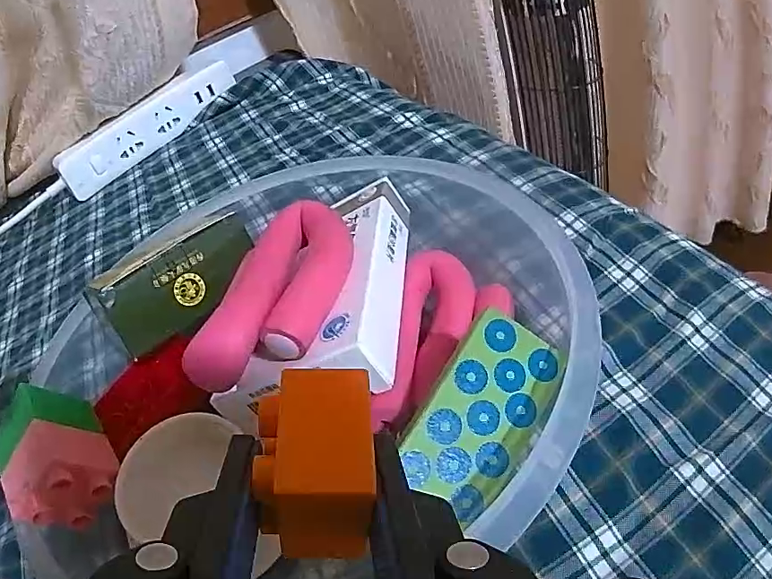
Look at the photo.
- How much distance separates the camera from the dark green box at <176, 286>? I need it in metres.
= 0.206
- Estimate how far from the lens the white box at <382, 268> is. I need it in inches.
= 7.2
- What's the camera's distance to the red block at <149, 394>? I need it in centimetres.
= 20.4
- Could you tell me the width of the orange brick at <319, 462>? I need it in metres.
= 0.024
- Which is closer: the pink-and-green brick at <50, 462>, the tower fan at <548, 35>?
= pink-and-green brick
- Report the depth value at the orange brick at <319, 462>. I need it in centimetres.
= 10.1
